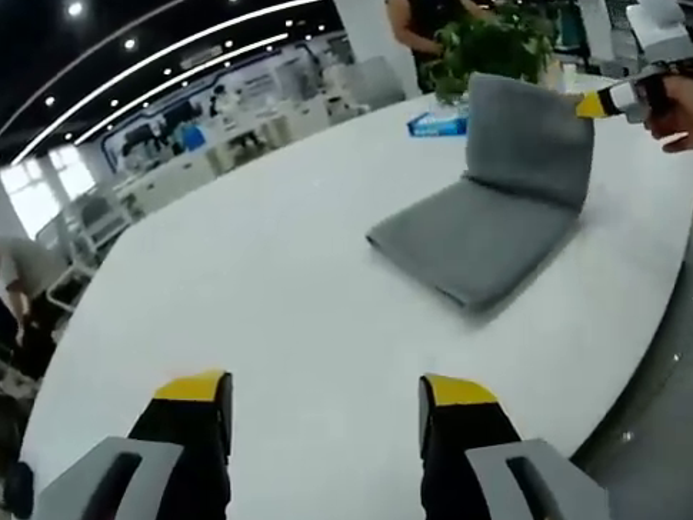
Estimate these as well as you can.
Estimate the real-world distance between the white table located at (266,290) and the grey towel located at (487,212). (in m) About 0.289 m.
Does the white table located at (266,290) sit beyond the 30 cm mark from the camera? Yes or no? Yes.
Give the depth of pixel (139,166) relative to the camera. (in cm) About 381.9 cm.
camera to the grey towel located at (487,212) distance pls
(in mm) About 336 mm.
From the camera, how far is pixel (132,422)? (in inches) About 9.2 in.
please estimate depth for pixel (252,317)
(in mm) About 332 mm.
